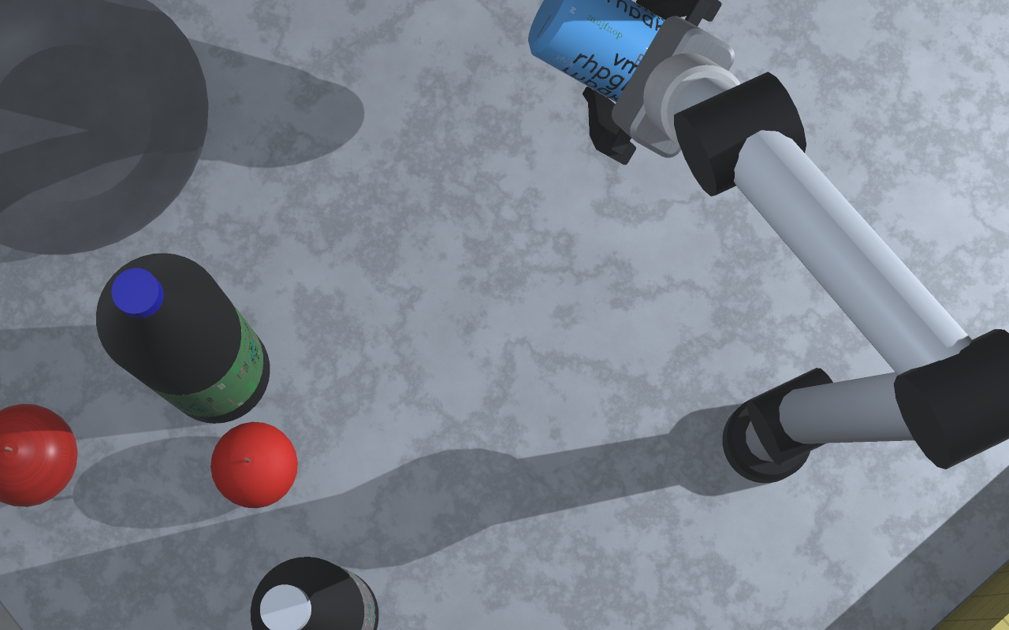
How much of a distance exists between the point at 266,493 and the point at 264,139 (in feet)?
1.02

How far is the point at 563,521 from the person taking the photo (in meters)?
1.30

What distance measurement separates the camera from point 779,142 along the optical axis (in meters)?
0.88

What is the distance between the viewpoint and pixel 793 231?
0.86m

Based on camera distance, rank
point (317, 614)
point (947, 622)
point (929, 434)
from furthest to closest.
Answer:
point (947, 622) > point (317, 614) > point (929, 434)

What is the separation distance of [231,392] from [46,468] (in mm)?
161

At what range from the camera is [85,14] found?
1376 mm

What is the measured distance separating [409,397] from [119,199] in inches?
11.69

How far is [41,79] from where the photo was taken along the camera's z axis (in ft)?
4.50

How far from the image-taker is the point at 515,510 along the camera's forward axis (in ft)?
4.29

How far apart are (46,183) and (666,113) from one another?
2.025 feet

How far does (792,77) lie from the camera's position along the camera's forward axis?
4.537ft

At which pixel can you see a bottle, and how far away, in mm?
[313, 598], 1037 mm

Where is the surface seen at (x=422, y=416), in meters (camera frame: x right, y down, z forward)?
(-0.068, 0.084, 1.322)

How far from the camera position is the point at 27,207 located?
1346 mm

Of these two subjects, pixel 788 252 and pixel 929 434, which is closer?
pixel 929 434

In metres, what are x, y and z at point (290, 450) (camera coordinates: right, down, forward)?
(-0.170, 0.107, 1.271)

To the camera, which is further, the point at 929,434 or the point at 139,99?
the point at 139,99
